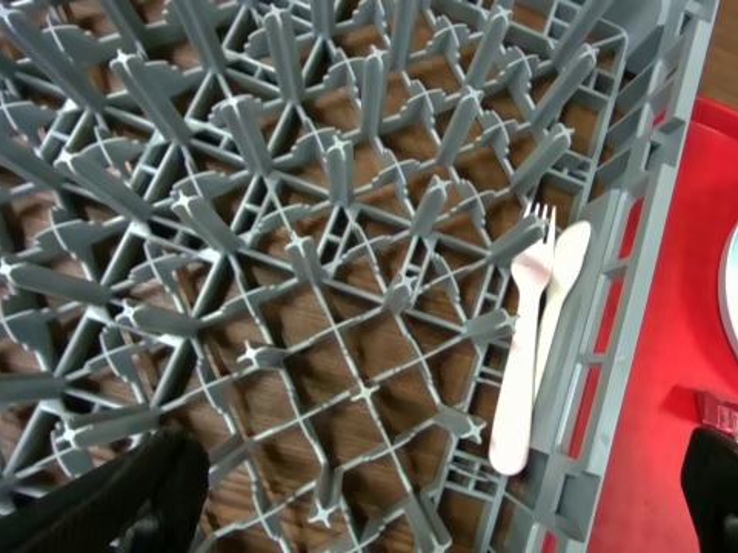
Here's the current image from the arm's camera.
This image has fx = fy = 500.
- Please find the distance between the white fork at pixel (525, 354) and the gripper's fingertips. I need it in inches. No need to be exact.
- Roughly 8 inches
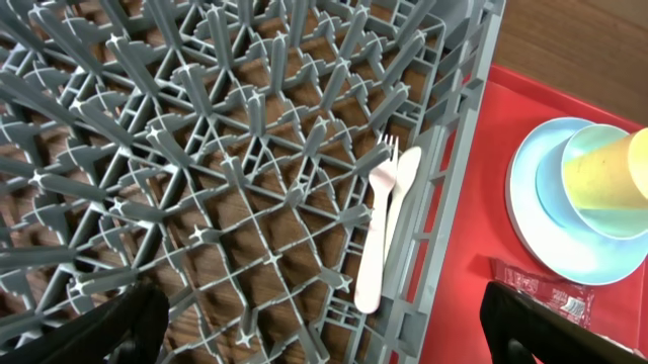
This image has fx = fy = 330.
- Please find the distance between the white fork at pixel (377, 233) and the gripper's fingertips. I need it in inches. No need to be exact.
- Roughly 8 inches
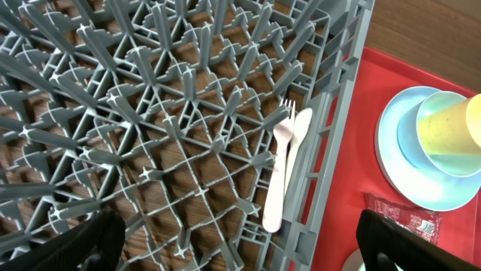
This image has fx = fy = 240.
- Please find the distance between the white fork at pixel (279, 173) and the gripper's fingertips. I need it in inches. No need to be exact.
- Roughly 8 inches
